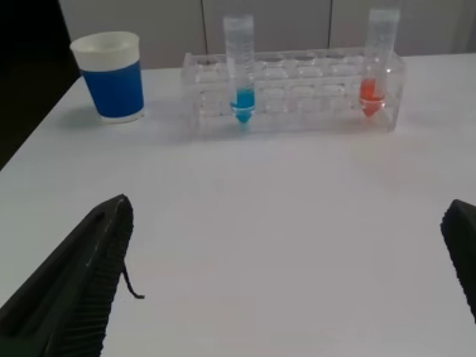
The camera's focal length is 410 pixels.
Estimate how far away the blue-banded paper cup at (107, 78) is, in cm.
48.0
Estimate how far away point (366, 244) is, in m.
0.33
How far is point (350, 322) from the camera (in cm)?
26.8
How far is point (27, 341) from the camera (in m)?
0.07
